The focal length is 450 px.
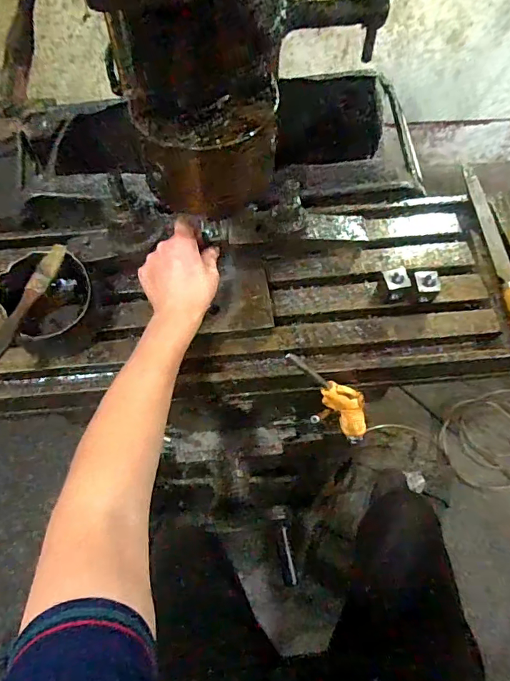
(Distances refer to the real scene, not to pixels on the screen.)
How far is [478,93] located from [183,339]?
177.8 centimetres

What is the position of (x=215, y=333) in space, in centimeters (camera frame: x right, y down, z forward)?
(-4.5, -0.6, 48.9)

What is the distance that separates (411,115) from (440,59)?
0.195m

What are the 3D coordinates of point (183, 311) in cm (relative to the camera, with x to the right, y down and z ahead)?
(-7.0, -2.6, 42.4)

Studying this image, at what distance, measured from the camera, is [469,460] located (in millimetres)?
1360

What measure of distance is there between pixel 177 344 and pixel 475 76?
5.708ft

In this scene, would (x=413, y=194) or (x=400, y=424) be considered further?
(x=400, y=424)

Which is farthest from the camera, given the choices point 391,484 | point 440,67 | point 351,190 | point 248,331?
point 440,67

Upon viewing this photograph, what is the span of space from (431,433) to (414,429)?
5.2 cm

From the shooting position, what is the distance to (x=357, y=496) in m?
1.098

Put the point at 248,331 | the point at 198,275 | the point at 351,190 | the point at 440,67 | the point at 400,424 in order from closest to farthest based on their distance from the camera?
the point at 198,275 < the point at 248,331 < the point at 351,190 < the point at 400,424 < the point at 440,67

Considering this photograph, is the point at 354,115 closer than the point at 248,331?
No

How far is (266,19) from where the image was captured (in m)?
0.321

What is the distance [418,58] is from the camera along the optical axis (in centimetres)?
153.3

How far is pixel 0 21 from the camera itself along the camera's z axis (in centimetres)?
143.9

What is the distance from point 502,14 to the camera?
4.835 feet

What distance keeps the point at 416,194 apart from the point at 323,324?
9.88 inches

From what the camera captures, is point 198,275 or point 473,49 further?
point 473,49

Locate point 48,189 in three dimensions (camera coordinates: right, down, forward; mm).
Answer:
(-277, -200, 590)

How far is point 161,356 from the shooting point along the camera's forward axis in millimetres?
380

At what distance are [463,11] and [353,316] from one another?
4.672 feet

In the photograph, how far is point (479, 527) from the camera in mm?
1288

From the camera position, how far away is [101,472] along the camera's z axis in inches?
11.75
